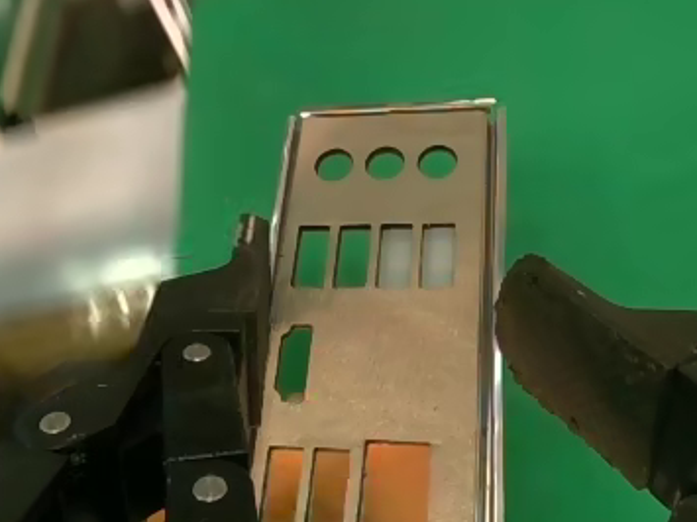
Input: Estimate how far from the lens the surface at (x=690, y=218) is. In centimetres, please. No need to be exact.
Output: Roughly 45 centimetres from the viewpoint.
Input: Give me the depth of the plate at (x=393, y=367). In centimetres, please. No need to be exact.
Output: 17 centimetres from the camera.
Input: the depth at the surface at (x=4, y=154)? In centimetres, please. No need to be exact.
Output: 80 centimetres or so.
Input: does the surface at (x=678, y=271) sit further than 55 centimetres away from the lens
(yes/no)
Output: no
